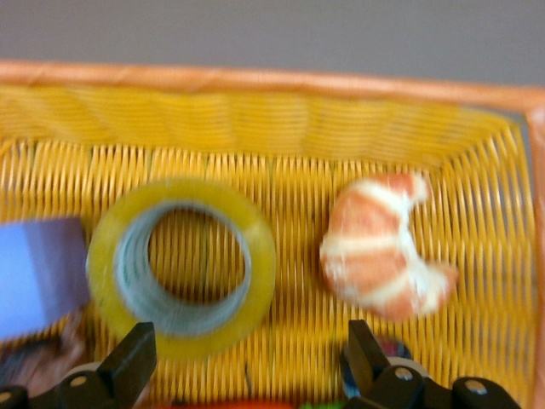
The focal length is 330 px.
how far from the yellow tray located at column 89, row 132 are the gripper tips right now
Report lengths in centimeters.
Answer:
approximately 16.5 centimeters
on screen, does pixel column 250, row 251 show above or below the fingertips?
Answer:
above
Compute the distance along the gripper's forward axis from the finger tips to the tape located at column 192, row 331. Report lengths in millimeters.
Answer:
approximately 40 millimeters
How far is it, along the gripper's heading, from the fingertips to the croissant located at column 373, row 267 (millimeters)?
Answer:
approximately 39 millimeters
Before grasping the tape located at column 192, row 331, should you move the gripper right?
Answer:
no
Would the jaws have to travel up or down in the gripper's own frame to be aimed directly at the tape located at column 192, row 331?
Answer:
down
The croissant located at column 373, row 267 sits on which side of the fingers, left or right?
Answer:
right
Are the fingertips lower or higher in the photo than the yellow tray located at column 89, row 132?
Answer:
lower
